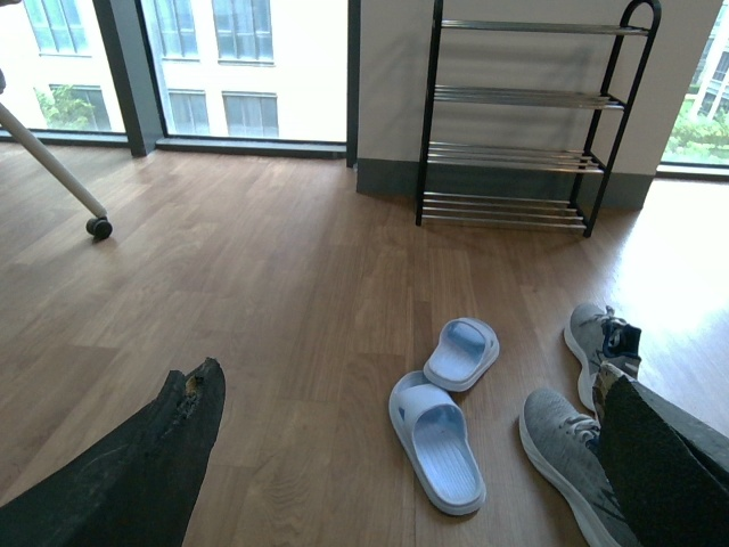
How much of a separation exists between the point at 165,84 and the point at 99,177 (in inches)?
20.26

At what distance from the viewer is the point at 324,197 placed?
143.8cm

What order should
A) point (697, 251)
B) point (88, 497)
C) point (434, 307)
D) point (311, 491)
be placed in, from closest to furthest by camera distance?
1. point (88, 497)
2. point (311, 491)
3. point (434, 307)
4. point (697, 251)

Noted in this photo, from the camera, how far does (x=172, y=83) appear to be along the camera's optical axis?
1842 millimetres

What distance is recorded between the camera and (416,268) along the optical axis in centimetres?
108.6

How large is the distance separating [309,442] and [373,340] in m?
0.25

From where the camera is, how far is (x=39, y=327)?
88.7 cm

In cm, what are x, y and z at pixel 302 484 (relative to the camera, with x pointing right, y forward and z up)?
(-8.5, 62.0, -28.1)

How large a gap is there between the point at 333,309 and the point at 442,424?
38.3cm

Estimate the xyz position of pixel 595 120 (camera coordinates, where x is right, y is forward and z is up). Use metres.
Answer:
(0.645, 1.259, 0.445)

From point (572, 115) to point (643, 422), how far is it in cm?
139.9

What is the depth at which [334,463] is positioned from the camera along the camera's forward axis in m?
0.65

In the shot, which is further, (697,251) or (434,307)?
(697,251)

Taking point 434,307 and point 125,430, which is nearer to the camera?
point 125,430

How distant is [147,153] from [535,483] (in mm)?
1773

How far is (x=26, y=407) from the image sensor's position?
719mm

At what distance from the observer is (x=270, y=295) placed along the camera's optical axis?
3.228 ft

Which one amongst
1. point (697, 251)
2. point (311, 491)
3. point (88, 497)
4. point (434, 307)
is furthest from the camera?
point (697, 251)

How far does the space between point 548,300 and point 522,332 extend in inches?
5.42

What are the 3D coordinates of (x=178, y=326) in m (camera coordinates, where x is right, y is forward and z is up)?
(-0.367, 0.895, -0.092)

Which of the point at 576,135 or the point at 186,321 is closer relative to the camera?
the point at 186,321

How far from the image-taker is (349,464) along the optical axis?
650mm

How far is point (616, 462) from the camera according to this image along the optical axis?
0.09 metres
